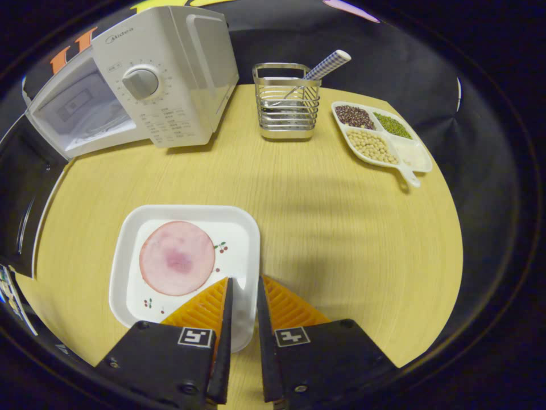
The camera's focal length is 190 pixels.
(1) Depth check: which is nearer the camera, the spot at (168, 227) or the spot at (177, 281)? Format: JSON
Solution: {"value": "spot at (177, 281)"}
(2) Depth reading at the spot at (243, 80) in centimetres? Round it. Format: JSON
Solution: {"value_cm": 37}
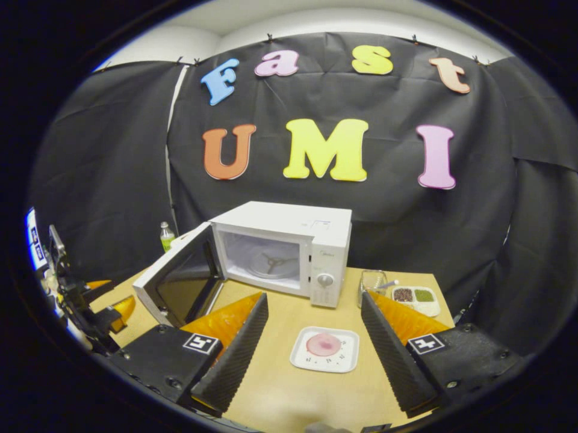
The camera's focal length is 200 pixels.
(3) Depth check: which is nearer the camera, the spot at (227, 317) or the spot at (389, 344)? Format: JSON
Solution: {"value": "spot at (389, 344)"}
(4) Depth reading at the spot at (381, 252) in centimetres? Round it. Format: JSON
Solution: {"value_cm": 77}
